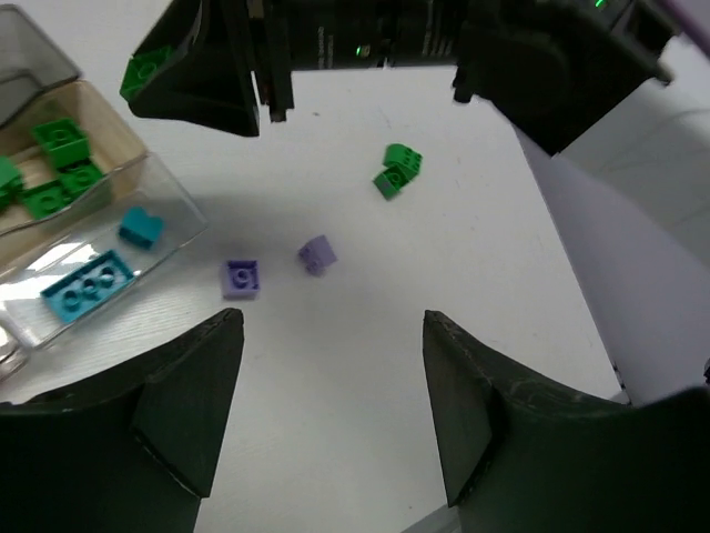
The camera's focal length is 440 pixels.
Answer: to be horizontally centred in the photo, the cyan lego @ <92, 283> moves right.
In image coordinates, the gripper lies on the following side of the green lego @ <60, 138>: right.
Looking at the image, the green lego @ <60, 138> is positioned relative to the cyan lego @ <92, 283> in this vertical direction: up.
